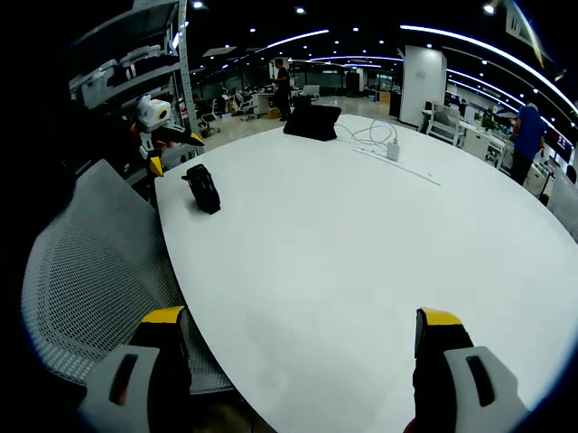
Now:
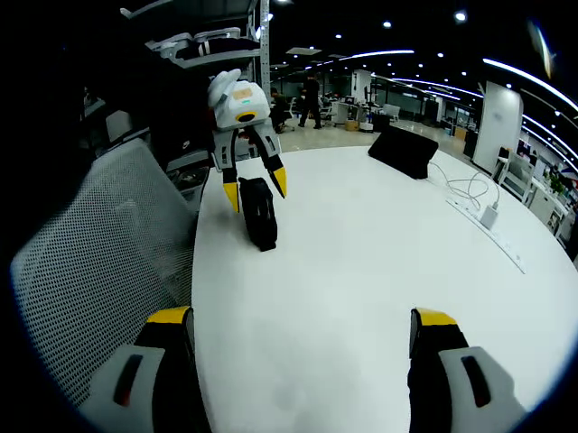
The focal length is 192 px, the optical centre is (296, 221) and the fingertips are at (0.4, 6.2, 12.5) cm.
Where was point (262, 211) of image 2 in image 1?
[206, 184]
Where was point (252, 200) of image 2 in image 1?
[197, 178]
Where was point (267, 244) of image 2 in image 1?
[213, 207]
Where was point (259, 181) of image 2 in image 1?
[199, 166]
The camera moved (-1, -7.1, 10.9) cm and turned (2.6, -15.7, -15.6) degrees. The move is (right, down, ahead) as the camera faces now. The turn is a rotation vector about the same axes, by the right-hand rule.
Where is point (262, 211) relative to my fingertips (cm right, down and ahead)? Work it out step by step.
Same point in image 1: (206, 184)
Lens distortion: too large to triangulate
Depth: about 26.6 cm
Right of the camera = (x - centre x) * depth / focal length = (262 - 296) * 26.6 / 192 = -4.7 cm
Down from the camera = (y - centre y) * depth / focal length = (211 - 221) * 26.6 / 192 = -1.4 cm
From the fingertips = (right, down, depth) - fingertips = (-4.7, -1.4, 26.6) - (0.4, 6.2, 12.5) = (-5.1, -7.6, 14.1) cm
Would closing now pinch that exact spot? no
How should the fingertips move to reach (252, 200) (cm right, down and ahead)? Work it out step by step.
Same point in image 1: (197, 178)
Lens distortion: too large to triangulate
Depth: about 26.7 cm
Right of the camera: about -6.3 cm
Down from the camera: about -3.0 cm
From the fingertips = (right, down, depth) - fingertips = (-6.3, -3.0, 26.7) - (0.4, 6.2, 12.5) = (-6.7, -9.2, 14.2) cm
Would closing now pinch that exact spot? no
